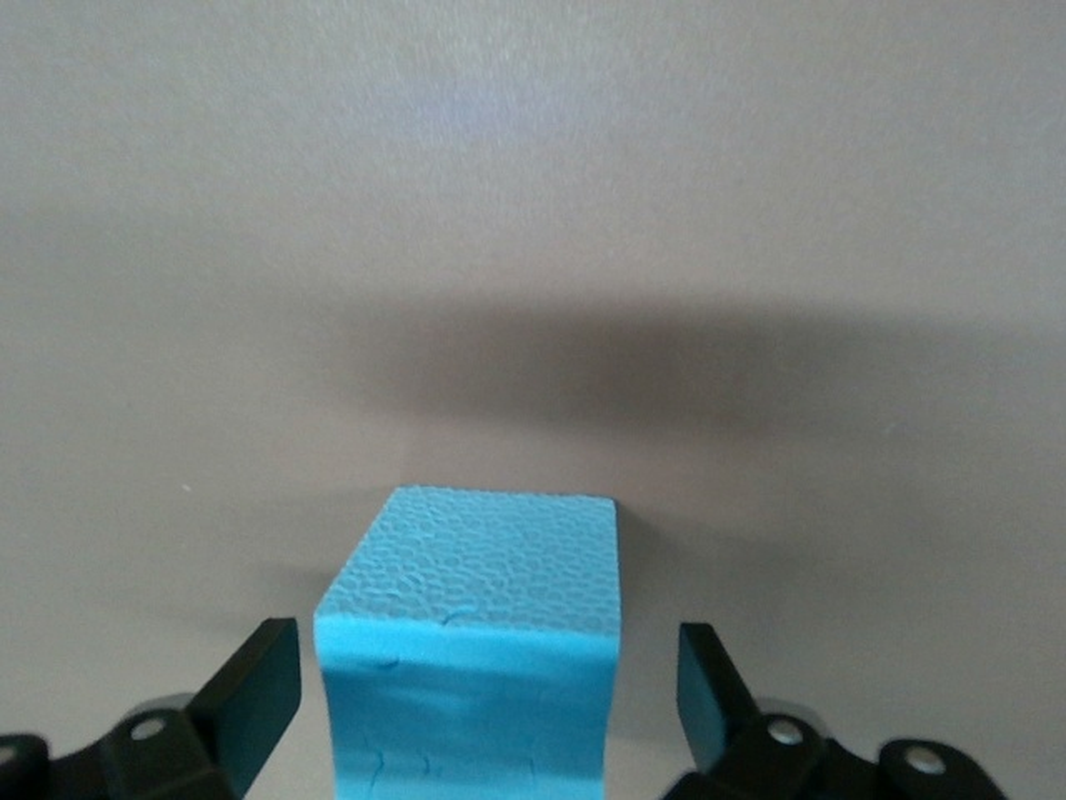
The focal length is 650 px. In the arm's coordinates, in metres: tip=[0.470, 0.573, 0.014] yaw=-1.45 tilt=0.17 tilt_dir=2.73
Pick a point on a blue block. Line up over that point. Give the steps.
Blue block: pixel (468, 625)
Going straight down, the gripper lands at: (494, 637)
Error right in the image ≈ 0.001 m
Error up in the image ≈ 0.025 m
Image right, in the arm's axes = (cos(yaw), sin(yaw)) = (cos(-1.45), sin(-1.45)) = (0.121, -0.993)
Image up, in the arm's axes = (-sin(yaw), cos(yaw)) = (0.993, 0.121)
Move = error right × image right + error up × image up = 0.001 × (0.121, -0.993) + 0.025 × (0.993, 0.121) = (0.025, 0.002) m
Target = tip + move = (0.470, 0.573) + (0.025, 0.002) = (0.495, 0.575) m
Length of the move = √(0.025² + 0.002²) = 0.025 m
Lined up to begin with (within 0.02 m)? 0.025 ≥ 0.02, so no
